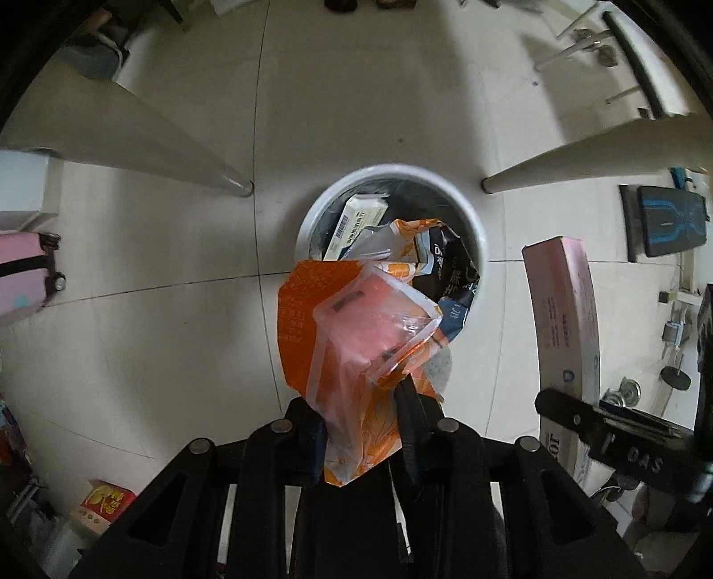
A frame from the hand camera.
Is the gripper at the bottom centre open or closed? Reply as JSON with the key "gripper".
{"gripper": "closed on an object"}

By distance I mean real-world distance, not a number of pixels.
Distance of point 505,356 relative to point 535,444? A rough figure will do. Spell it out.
sixty-nine centimetres

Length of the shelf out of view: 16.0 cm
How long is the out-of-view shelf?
The out-of-view shelf is 16.0 cm long.

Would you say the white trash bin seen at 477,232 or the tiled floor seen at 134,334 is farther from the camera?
the tiled floor

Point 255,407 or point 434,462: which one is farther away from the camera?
point 255,407

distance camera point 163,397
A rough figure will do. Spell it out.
sixty-one centimetres

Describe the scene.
A wide-angle view looks down on a pale tiled floor, where a round white bin holds a small box and some packaging. A black gripper at the bottom has an orange and clear plastic wrapper at its fingers, above the bin. Around the edges are table legs, part of a pink suitcase, and a second gripper on the right with a long, pale box.

